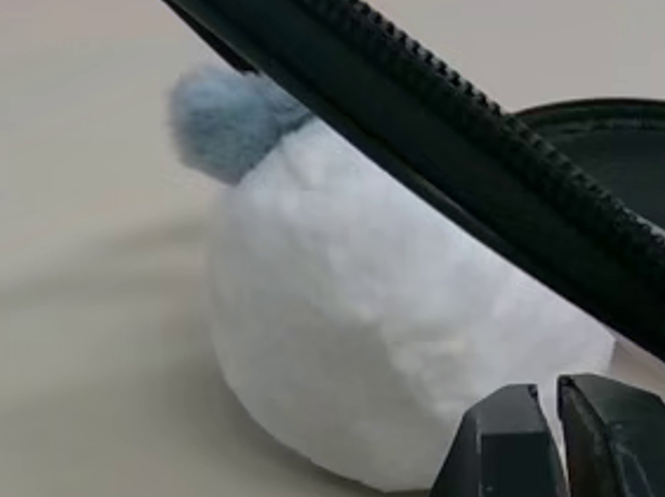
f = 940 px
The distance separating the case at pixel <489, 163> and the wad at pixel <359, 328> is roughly 8 cm.
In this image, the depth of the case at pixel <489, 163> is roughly 7 cm.
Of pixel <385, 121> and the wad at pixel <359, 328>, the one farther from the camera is the wad at pixel <359, 328>.
